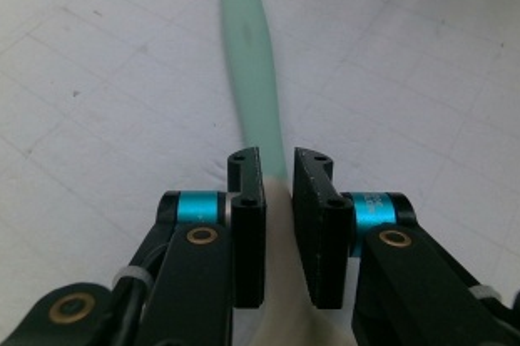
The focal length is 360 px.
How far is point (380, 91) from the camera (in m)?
0.134
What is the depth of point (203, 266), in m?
0.060
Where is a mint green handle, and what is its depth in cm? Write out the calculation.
Pixel: (246, 32)
Endpoints: (230, 78), (274, 70)
Size in the image = √((274 - 230)² + (78 - 70)²) = 45 px
True size ≈ 1.7 cm
Distance = focal length × true size / size in the image = 360 × 1.7 / 45 = 13.6 cm
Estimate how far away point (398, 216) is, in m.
0.077
